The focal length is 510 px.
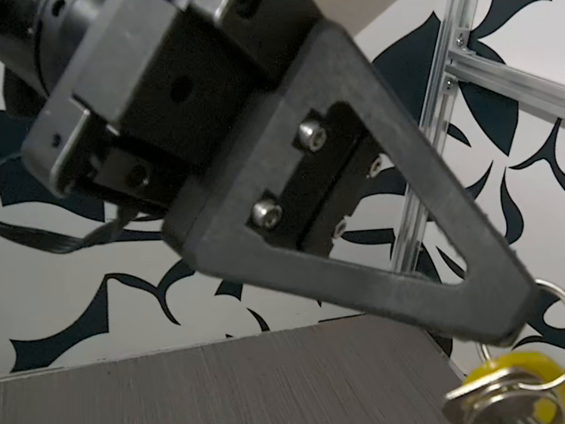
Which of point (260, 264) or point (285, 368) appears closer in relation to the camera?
point (260, 264)

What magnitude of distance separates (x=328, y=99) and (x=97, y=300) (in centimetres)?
69.4

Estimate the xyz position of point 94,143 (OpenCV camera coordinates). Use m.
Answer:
(-0.039, -0.014, 0.118)

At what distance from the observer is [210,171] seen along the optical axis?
13.1cm

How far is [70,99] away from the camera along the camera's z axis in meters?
0.12

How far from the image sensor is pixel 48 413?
24.97 inches

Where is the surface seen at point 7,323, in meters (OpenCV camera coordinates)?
(-0.345, 0.137, 0.731)

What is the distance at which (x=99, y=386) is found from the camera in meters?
0.67

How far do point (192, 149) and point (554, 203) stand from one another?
58.5 centimetres

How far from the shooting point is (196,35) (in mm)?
113

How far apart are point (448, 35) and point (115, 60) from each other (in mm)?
713

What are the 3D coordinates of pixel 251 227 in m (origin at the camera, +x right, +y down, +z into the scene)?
(-0.007, 0.004, 0.125)

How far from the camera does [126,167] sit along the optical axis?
5.01 inches

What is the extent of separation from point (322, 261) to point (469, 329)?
0.04 meters

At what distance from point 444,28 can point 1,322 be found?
0.71 m

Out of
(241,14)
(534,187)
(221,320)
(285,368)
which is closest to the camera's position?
(241,14)

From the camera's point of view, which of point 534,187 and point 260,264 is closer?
point 260,264

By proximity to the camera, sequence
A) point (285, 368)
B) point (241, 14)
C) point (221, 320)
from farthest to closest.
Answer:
point (221, 320), point (285, 368), point (241, 14)

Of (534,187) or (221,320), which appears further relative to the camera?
(221,320)

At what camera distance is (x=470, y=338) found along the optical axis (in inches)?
4.24

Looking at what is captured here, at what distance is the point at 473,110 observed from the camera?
2.358ft

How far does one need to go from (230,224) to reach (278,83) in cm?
3.4

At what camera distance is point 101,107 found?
0.11 m
